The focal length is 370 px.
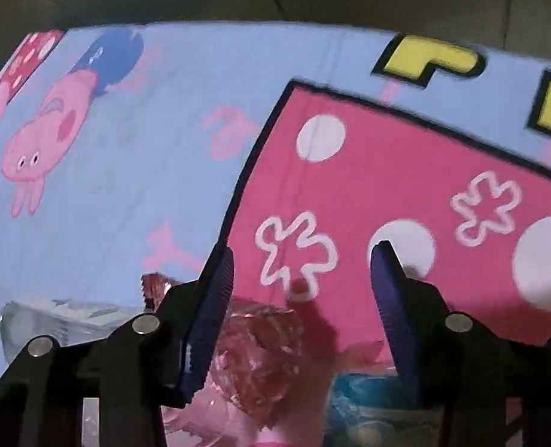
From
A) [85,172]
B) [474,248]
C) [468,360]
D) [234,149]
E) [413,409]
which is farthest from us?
[85,172]

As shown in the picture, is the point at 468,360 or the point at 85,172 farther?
the point at 85,172

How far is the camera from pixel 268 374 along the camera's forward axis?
0.499 feet

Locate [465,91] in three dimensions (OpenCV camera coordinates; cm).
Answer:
(9.6, -6.4, 15.9)

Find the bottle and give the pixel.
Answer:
(59, 321)

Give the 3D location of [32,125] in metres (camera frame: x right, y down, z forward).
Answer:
(-0.288, -0.101, 0.353)

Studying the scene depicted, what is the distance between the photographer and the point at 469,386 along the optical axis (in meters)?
0.061

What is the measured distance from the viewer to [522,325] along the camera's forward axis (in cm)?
12.3

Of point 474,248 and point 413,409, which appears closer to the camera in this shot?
point 413,409

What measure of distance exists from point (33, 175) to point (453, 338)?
0.378 m

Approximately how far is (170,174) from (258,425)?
0.157 meters

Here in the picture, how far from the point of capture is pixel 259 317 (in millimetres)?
153

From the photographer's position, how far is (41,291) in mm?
260

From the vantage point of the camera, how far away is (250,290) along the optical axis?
0.180m

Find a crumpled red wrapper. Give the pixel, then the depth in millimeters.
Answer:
(262, 348), 151 millimeters

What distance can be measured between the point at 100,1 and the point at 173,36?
396 millimetres

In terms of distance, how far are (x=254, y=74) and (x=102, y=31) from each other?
26.2cm

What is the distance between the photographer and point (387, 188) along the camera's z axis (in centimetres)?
16.4

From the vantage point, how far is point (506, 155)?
0.469ft
